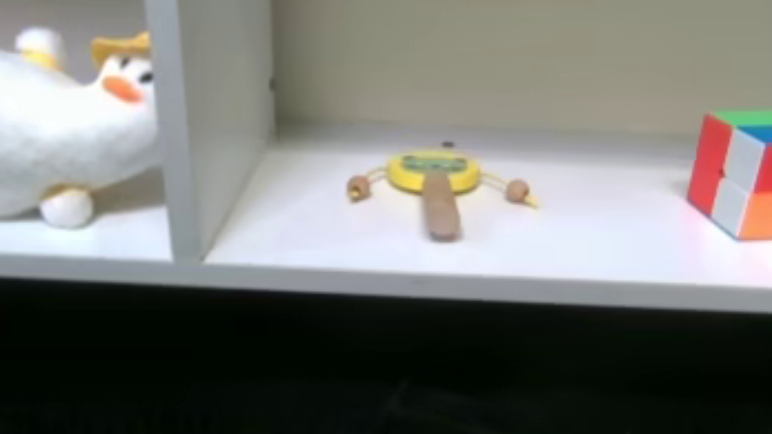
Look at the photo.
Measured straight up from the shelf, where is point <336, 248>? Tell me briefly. It's 0 mm up.
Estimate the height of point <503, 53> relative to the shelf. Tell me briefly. Its height is 49 mm.
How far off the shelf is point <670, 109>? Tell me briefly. Its height is 17 mm.
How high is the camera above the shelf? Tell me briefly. The camera is at 166 mm.
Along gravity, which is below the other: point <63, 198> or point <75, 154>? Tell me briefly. It's point <63, 198>.
